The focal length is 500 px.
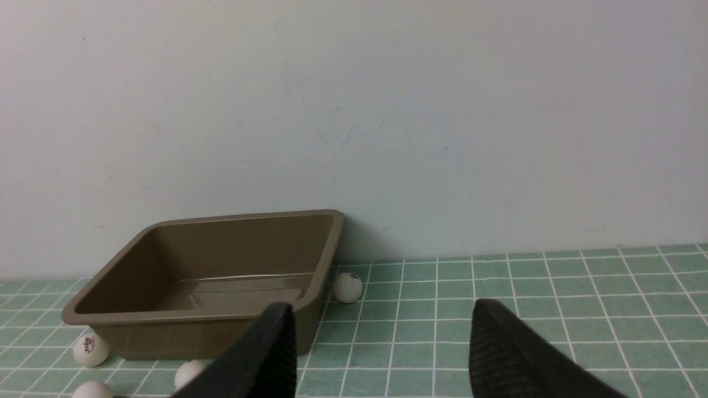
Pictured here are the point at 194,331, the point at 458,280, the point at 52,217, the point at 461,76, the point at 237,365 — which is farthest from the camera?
the point at 52,217

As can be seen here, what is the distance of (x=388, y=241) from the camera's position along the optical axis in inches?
28.45

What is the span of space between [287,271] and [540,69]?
431 millimetres

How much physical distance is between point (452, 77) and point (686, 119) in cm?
27.6

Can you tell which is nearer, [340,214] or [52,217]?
[340,214]

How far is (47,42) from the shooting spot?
2.102ft

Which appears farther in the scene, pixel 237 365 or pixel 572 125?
pixel 572 125

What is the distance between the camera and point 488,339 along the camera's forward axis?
0.330 feet

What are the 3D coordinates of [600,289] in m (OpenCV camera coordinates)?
(0.286, 0.099, 0.610)

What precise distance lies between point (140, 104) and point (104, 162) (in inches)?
4.59

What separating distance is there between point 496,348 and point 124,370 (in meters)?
0.621

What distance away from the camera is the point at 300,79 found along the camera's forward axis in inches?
24.52

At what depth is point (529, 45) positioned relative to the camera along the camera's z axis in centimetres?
57.1

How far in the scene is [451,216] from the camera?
0.690 m

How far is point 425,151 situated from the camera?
0.649 m

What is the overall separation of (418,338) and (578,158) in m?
0.298

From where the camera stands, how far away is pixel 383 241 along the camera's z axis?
2.373ft

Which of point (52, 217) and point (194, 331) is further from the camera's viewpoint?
point (52, 217)

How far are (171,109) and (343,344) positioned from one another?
379 millimetres

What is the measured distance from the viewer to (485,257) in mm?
706

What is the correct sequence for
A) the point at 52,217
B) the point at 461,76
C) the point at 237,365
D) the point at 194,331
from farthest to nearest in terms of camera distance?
1. the point at 52,217
2. the point at 461,76
3. the point at 194,331
4. the point at 237,365

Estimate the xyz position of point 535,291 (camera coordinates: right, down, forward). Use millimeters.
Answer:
(212, 104, 624)

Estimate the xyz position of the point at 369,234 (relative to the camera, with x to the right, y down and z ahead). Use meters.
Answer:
(0.006, 0.038, 0.721)
